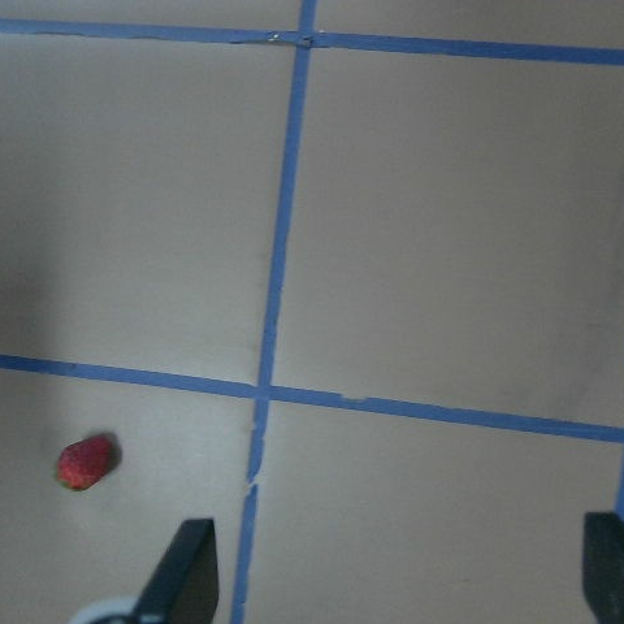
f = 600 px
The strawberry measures 29 millimetres across.
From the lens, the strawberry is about 401 millimetres away.
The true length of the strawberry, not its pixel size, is 42 millimetres.
